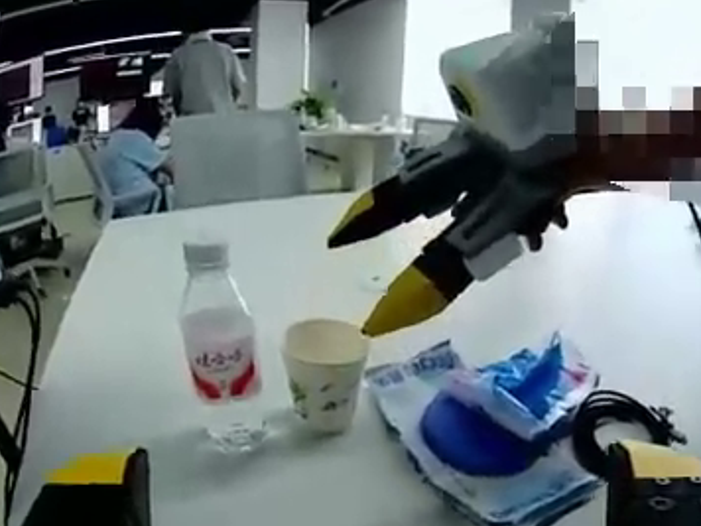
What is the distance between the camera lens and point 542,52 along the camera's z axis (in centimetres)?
17.0

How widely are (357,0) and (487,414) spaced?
6.002 metres

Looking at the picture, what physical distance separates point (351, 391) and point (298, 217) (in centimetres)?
65.9

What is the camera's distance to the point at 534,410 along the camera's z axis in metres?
0.315

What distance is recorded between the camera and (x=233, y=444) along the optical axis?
0.308m

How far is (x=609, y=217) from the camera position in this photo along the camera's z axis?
42.19 inches

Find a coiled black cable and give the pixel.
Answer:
(621, 424)

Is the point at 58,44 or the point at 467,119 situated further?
the point at 58,44

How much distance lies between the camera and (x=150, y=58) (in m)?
2.808

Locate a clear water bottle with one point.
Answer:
(217,349)

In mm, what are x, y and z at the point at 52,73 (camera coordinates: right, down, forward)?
(-4597, -2930, 4686)

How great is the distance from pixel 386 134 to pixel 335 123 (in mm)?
586

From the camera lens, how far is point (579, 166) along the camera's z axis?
212 millimetres

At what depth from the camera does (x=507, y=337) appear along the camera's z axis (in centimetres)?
48.0

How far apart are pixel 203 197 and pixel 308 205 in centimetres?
40.6

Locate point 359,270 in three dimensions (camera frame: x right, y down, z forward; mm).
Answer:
(14, 13, 667)

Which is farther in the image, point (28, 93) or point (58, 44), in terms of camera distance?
point (58, 44)

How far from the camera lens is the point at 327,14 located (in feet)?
18.882

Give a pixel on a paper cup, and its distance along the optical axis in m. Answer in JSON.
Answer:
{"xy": [325, 369], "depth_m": 0.302}

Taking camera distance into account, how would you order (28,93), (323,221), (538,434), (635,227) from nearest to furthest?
(538,434)
(323,221)
(635,227)
(28,93)
